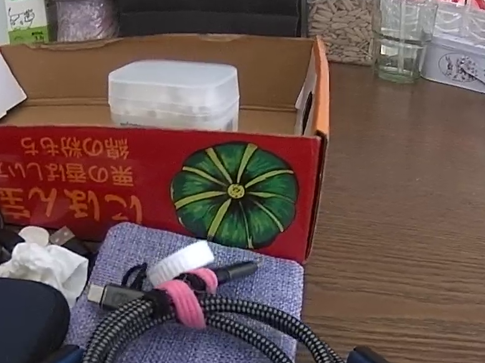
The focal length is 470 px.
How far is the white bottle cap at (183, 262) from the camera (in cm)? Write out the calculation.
Actual span: about 3.0 cm
Endpoints: (149, 280), (210, 249)
Apparent span = sqrt((210 - 149)^2 + (280 - 249)^2) = 68 px
Distance = focal length * actual span / apparent span = 470 * 3.0 / 68 = 20.7 cm
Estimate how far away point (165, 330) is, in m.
0.181
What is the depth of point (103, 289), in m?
0.182
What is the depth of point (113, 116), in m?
0.236
